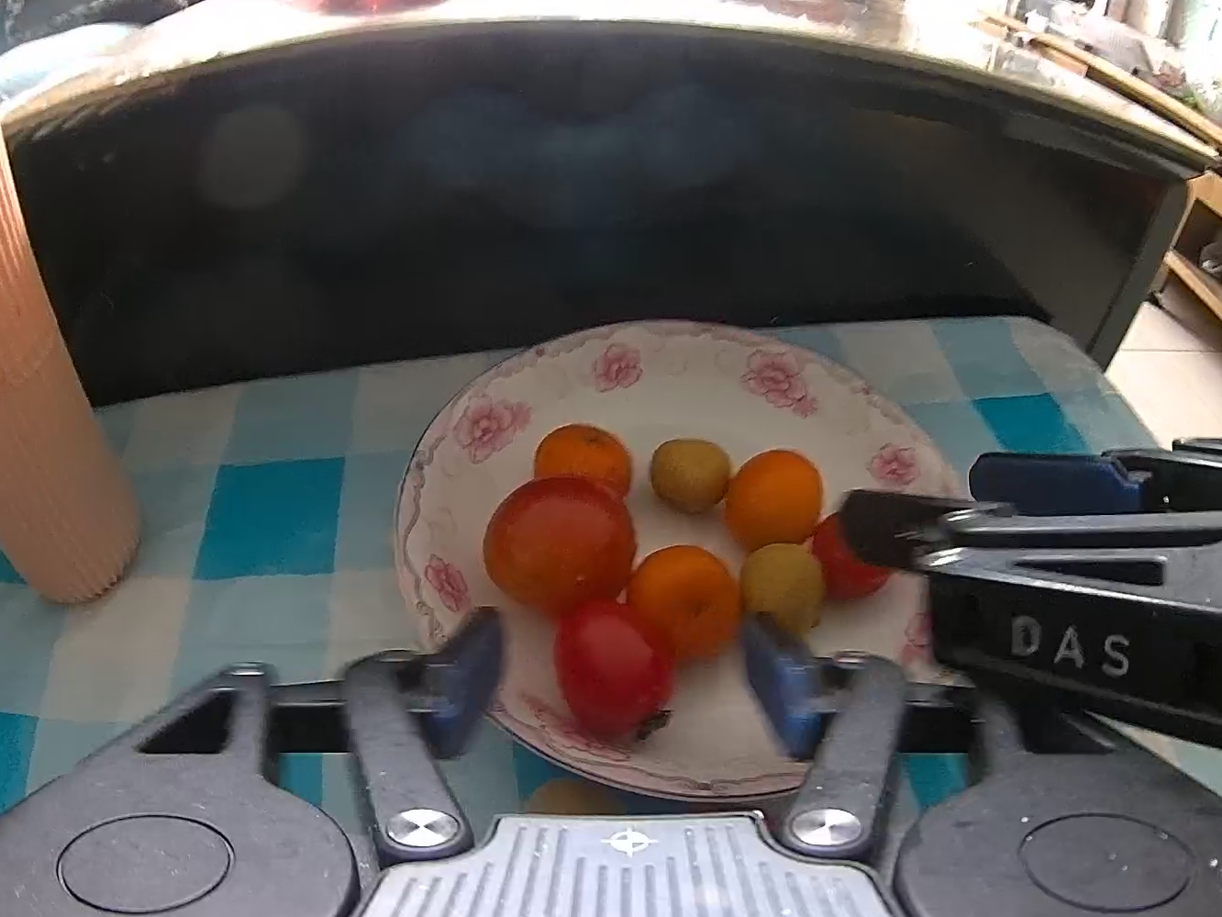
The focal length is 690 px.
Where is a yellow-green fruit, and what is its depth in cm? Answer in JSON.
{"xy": [780, 578], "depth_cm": 19.4}
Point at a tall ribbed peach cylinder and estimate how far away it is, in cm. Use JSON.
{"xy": [41, 463], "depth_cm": 15.5}
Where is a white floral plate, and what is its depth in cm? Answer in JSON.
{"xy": [749, 392], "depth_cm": 26.8}
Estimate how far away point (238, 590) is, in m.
0.21
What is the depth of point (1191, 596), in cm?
7.1
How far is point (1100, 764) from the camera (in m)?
0.06
